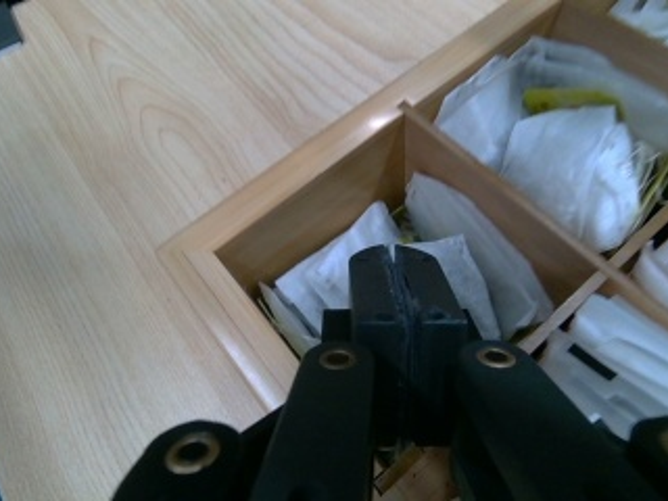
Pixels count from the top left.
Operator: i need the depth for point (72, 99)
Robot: 26.0 cm
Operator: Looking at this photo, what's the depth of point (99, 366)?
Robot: 18.8 cm
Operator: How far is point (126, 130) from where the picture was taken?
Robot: 24.4 cm
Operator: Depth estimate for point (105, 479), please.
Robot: 16.8 cm
